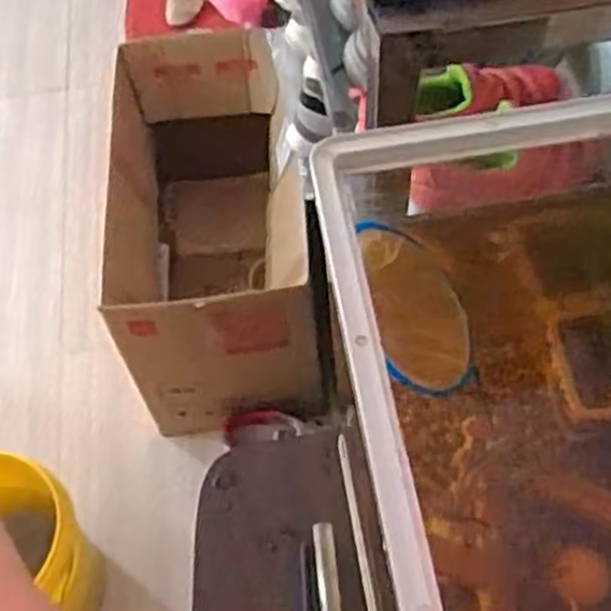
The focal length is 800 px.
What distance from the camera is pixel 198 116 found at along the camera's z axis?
1491 millimetres

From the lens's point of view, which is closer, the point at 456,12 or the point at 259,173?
the point at 456,12

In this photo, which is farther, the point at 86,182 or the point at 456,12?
the point at 86,182

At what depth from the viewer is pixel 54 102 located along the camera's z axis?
2.031 m

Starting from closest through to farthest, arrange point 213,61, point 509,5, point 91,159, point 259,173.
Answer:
point 509,5
point 213,61
point 259,173
point 91,159

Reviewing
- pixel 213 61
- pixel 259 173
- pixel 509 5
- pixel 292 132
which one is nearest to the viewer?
pixel 509 5

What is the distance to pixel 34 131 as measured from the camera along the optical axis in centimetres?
203.9

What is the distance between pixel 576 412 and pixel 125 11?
80.13 inches

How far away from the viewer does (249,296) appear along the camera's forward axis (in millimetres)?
1134

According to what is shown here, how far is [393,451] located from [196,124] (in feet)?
4.116

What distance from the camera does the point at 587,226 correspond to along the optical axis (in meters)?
0.520

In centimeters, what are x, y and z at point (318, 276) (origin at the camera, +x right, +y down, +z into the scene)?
(1.9, -3.9, 108.7)

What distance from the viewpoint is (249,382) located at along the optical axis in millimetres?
1283

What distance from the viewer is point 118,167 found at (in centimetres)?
127.6

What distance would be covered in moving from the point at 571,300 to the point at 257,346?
0.720 m

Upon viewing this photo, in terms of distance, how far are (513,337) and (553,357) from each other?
0.033 m

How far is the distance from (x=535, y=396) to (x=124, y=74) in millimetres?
1050

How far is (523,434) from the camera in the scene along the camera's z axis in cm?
56.6

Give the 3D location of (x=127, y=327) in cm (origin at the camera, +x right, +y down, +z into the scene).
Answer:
(-25.1, 3.2, 115.2)

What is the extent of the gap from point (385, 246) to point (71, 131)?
5.611 feet

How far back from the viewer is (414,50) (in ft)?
1.721

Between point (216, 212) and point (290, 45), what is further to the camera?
point (216, 212)

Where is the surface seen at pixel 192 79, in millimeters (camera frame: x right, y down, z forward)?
(-203, -408, 1469)
